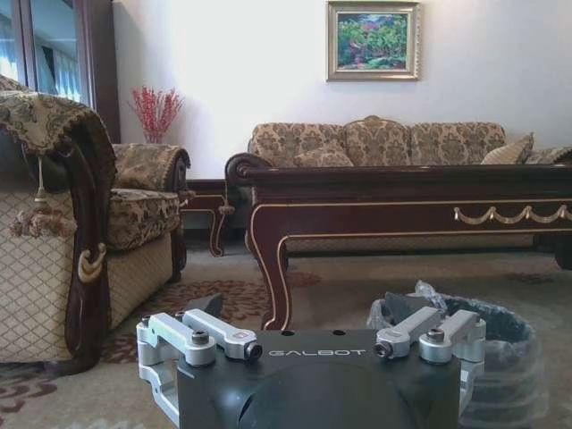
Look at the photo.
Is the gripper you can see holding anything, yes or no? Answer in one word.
No

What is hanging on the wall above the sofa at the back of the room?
A painting in a gold-coloured frame is hanging above the sofa.

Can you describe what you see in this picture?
A living room with ornate patterned sofas, a dark wooden table with gold trim, a framed painting on the wall and a lined bin on the carpet, seen past a gripper marked GALBOT.

Kindly provide the distance between the spot at pixel (121, 197) and the bin seen at (506, 353).
1017 millimetres

Which lies at the greater depth: the spot at pixel (228, 216) or the spot at pixel (447, 292)?
the spot at pixel (228, 216)

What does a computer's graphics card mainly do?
It processes and produces the images shown on the display.

How far back from the lens is the bin seen at (506, 353)?
418 millimetres

Which one is farther, camera-wise: the table seen at (403, 193) or the spot at pixel (78, 312)?
the table seen at (403, 193)

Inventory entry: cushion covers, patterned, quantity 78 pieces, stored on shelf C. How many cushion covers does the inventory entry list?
The entry lists 78 pieces.

